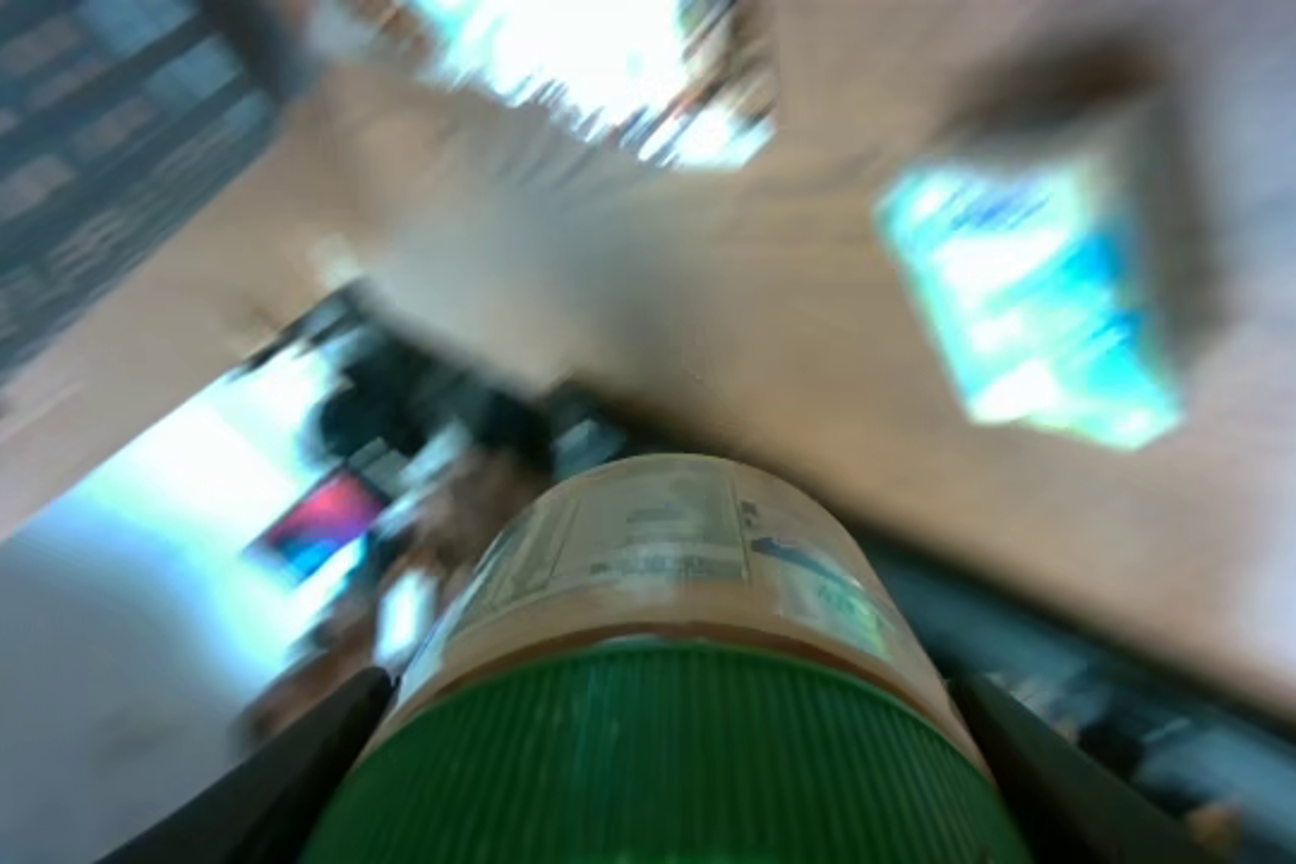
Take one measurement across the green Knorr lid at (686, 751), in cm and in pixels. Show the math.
Real size ≈ 5.1 cm
Edge pixels: (378, 751), (956, 751)
Apparent size = 956 − 378 = 578 px
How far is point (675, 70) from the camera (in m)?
0.207
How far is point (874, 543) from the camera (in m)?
0.409
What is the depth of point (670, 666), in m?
0.066
